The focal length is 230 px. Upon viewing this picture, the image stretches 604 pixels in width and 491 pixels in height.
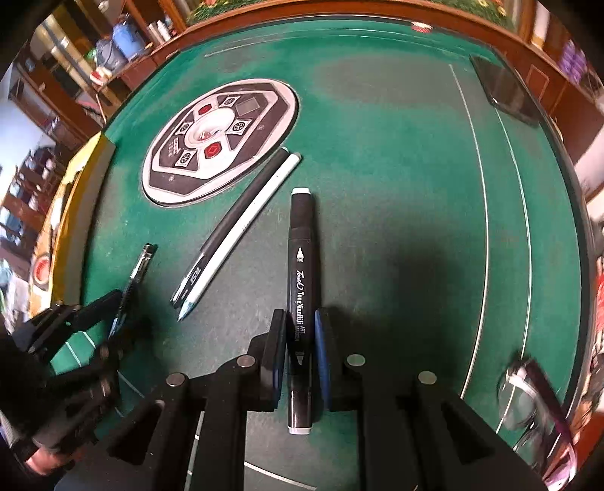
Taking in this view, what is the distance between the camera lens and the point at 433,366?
109mm

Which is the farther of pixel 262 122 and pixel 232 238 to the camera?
pixel 262 122

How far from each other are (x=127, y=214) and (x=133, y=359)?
15.3 cm

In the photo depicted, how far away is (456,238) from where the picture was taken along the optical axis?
0.425 feet

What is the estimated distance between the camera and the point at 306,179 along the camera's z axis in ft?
0.541

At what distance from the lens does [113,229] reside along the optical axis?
203 mm

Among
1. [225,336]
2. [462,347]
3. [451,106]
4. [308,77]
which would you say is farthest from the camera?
[308,77]

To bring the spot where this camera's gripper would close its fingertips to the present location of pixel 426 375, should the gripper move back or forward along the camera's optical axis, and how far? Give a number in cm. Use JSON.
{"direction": "back", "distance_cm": 6.3}

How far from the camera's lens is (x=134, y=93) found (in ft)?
1.207

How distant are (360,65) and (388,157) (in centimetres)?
16.5

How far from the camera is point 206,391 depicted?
6.7 cm

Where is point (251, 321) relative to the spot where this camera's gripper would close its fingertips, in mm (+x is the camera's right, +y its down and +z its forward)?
(-32, 6, 11)

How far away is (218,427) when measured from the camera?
4.7cm

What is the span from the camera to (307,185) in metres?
0.163

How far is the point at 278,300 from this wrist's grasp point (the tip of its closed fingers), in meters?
0.021

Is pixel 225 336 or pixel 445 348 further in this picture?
pixel 225 336

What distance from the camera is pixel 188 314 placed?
150 millimetres

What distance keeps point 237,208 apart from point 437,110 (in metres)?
0.210

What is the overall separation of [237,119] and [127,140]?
0.236 m

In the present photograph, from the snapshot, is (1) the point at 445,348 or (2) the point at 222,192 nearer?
(1) the point at 445,348

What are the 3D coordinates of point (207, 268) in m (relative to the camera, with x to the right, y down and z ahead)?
(-0.065, 0.010, 0.155)

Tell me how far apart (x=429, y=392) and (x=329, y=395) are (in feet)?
0.112

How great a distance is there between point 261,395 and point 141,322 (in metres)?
0.150

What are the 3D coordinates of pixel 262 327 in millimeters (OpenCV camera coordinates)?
(-24, 45, 138)

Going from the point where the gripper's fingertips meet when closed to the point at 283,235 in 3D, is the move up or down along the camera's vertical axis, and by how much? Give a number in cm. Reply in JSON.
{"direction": "up", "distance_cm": 4.9}

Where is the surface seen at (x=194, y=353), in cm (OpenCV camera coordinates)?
(-7.5, 6.9, 14.0)

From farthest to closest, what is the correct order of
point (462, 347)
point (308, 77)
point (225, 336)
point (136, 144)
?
1. point (136, 144)
2. point (308, 77)
3. point (225, 336)
4. point (462, 347)
